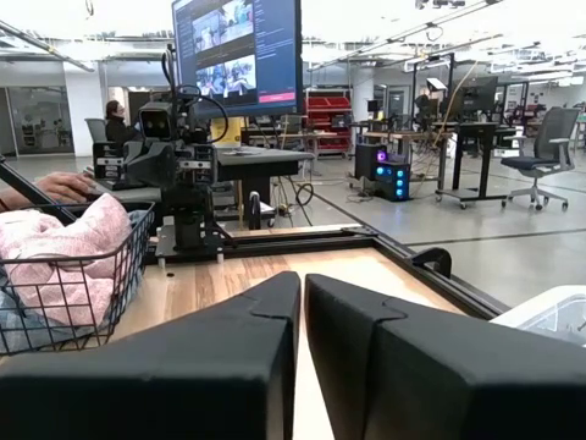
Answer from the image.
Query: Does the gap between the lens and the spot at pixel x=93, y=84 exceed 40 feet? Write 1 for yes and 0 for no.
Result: 0
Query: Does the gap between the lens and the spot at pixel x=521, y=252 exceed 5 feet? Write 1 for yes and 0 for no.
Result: 1
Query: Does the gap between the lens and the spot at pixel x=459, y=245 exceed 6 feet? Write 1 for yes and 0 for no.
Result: 1
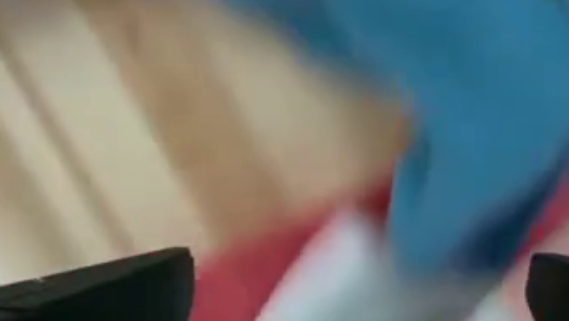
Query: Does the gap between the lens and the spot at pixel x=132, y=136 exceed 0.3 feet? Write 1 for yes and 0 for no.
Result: 1
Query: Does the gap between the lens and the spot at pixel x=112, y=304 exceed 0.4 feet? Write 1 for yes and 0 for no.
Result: 0
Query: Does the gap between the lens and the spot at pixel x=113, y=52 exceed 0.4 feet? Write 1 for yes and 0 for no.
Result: 1
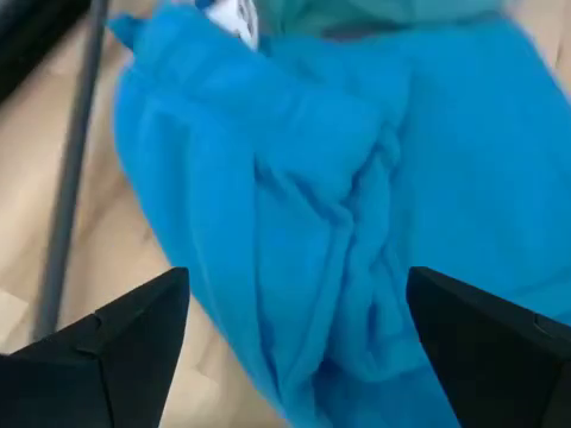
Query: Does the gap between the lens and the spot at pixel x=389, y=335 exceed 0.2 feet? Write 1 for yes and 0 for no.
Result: 1
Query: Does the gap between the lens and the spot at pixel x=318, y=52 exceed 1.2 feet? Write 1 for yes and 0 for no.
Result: 0
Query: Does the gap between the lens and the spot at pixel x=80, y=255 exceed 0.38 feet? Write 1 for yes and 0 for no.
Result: 1
